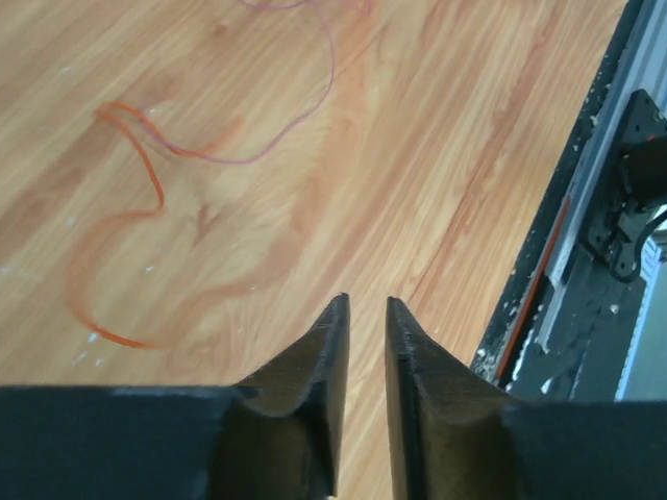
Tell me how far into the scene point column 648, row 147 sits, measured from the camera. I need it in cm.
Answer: Approx. 38.1 cm
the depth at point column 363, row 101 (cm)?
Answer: Approx. 30.1 cm
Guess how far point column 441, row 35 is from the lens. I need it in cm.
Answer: Approx. 33.8 cm
